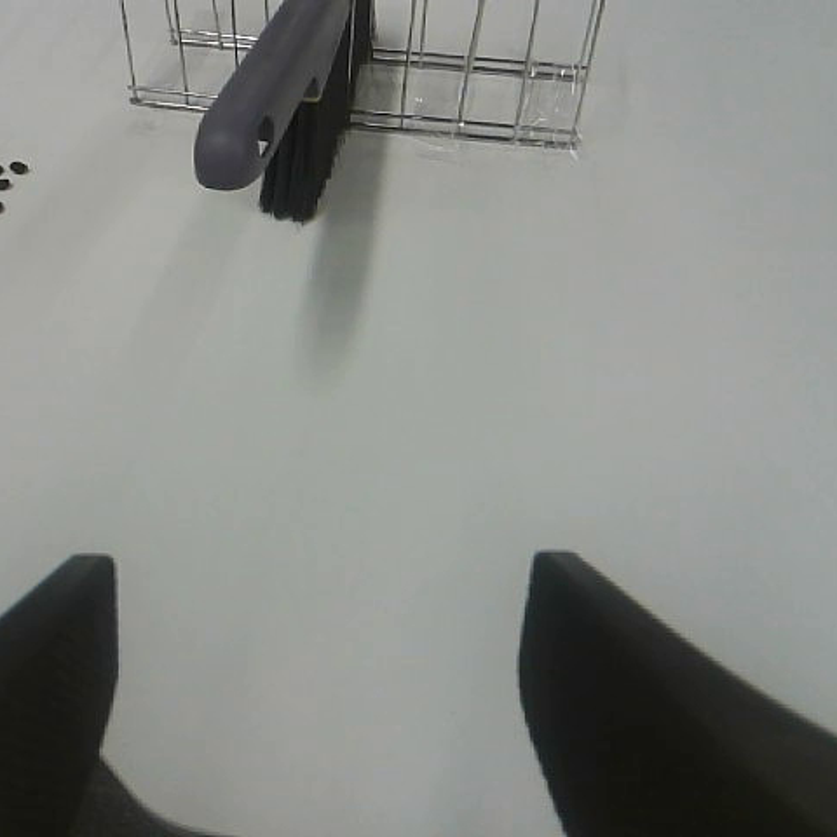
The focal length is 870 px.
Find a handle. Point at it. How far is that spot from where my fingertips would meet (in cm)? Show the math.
Where the fingertips would meet: at (319, 615), depth ≈ 12.0 cm
Handle: at (285, 70), depth ≈ 38.7 cm
Ahead = object depth - fingertip depth = 38.7 - 12.0 = 26.7 cm
Right of the fingertips ≈ -1.5 cm
Down from the fingertips ≈ -17.2 cm
Total distance = √(ahead² + right² + down²) = √(26.7² + (-1.5)² + (-17.2)²) = 31.8 cm
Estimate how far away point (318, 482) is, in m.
0.40
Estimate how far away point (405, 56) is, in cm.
62.7
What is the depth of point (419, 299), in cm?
47.9
